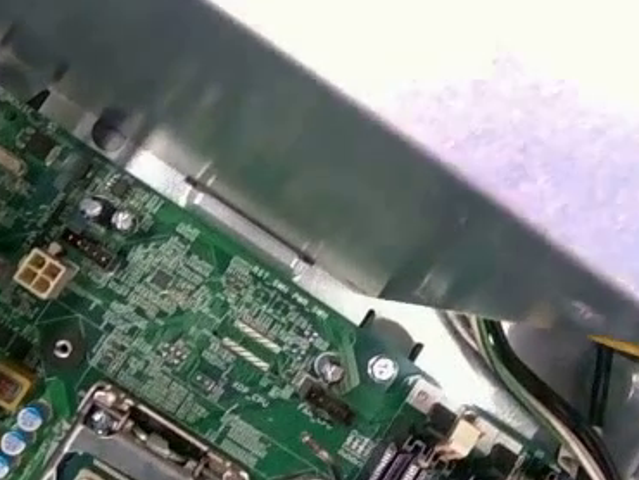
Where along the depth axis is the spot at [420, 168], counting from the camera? 5.7 cm
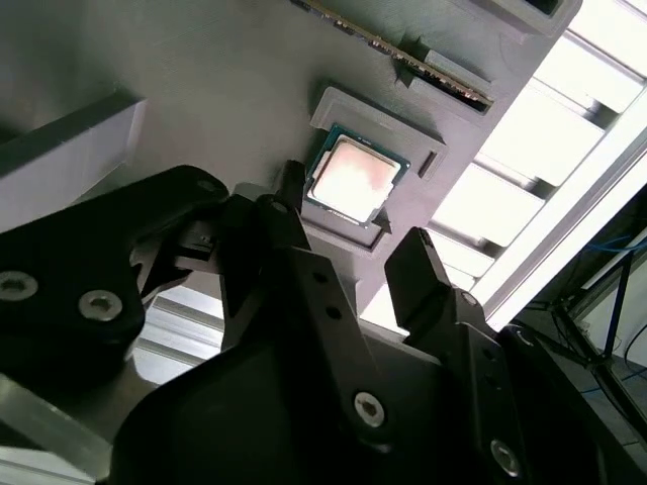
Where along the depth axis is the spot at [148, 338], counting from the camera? 25.9 cm
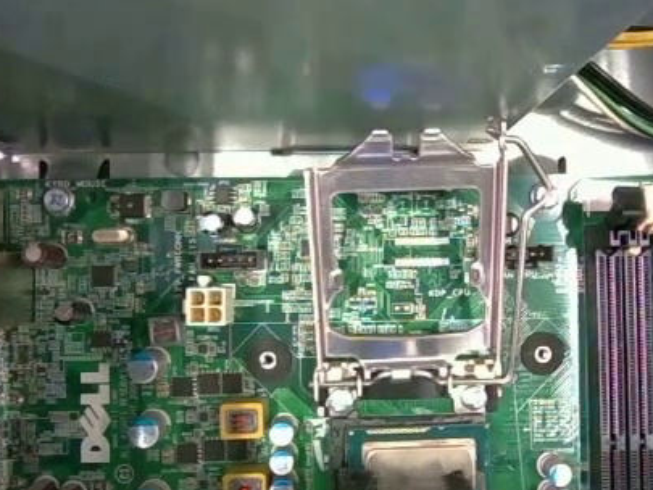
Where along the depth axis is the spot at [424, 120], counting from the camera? 14.6 cm
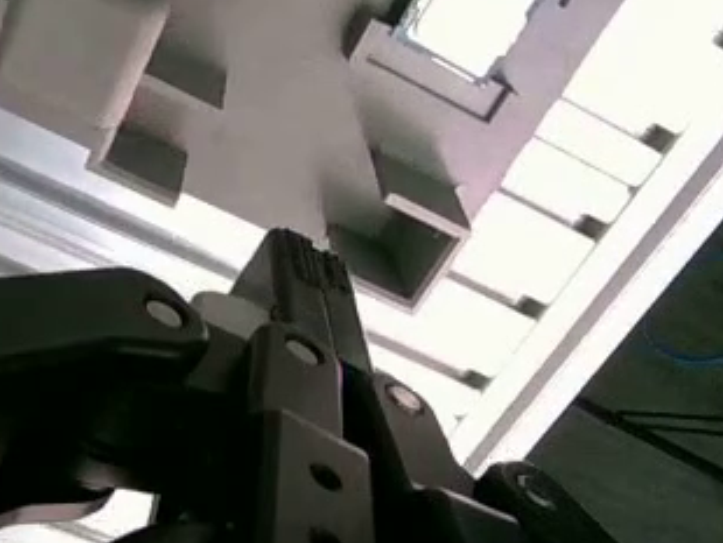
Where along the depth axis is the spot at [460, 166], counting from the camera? 35.1 cm
